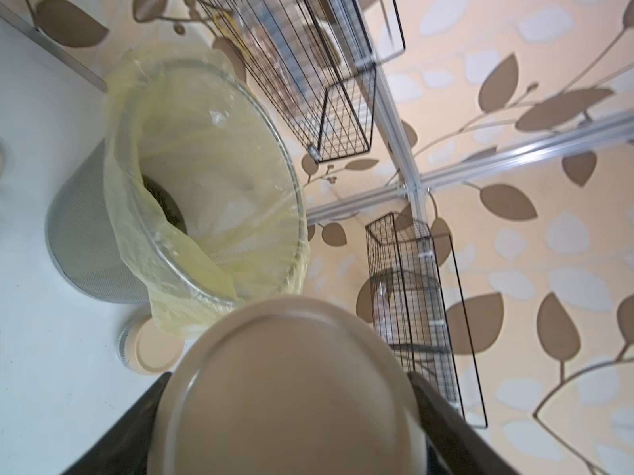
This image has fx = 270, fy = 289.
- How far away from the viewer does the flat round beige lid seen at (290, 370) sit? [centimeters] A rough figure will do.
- 8 centimeters
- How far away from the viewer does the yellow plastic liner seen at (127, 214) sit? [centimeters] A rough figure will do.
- 19 centimeters
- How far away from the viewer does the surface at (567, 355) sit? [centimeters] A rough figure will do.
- 50 centimeters
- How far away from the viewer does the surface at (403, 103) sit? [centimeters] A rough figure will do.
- 52 centimeters
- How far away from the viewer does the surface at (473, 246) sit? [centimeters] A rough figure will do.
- 63 centimeters
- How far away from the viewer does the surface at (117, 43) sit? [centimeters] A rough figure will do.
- 40 centimeters
